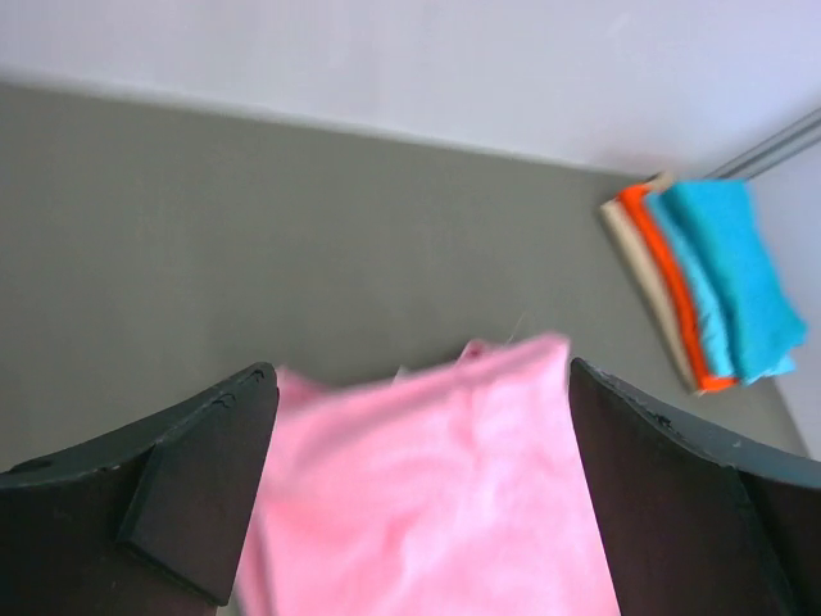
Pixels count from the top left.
The forward offset of the pink cloth @ (x=426, y=493) from the gripper's fingertips along the gripper's pointing direction is 33 millimetres.
Laterally, the pink cloth @ (x=426, y=493) lies away from the gripper tips by 5 millimetres to the right.
